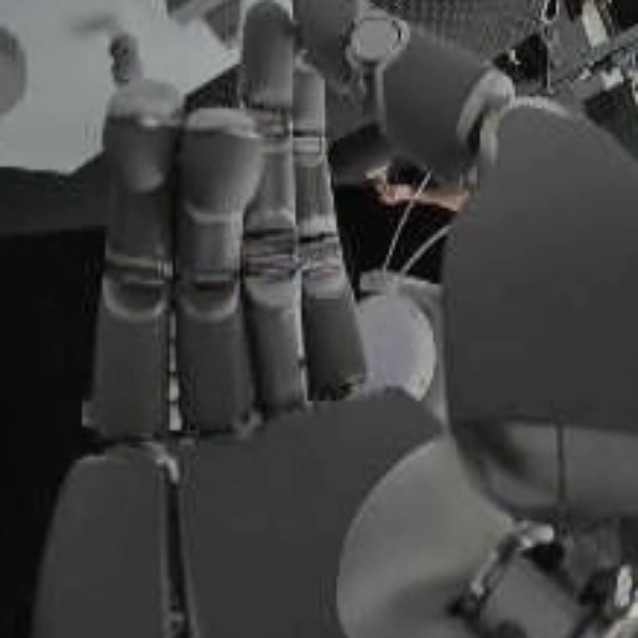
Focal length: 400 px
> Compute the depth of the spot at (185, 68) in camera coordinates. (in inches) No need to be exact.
It's 8 in away.
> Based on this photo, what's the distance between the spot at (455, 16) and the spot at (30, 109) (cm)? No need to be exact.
About 35 cm, straight-line.
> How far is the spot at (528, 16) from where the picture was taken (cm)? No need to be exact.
37 cm or so.
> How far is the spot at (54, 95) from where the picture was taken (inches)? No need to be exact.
7 in.
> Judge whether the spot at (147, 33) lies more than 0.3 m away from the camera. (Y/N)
N.
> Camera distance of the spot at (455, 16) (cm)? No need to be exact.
The spot at (455, 16) sits about 30 cm away.
